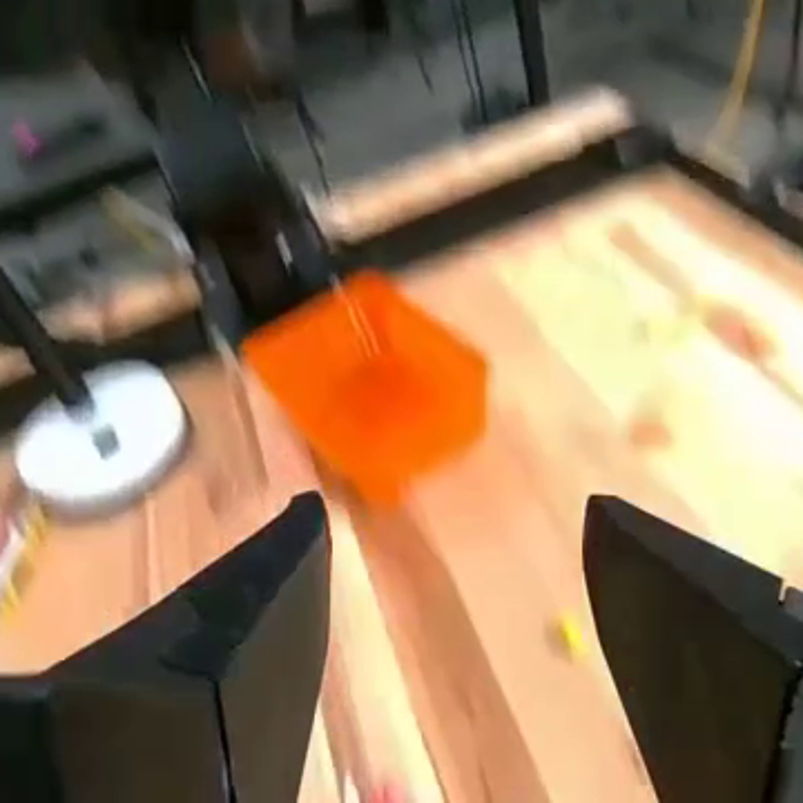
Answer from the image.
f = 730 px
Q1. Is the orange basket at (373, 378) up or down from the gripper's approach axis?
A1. Move the gripper down.

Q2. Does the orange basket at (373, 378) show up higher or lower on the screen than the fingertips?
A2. The orange basket at (373, 378) is higher in the camera image.

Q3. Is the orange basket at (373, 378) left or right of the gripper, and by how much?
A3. 31 millimeters left, approximately.

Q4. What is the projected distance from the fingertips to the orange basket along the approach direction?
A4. 411 millimeters ahead.

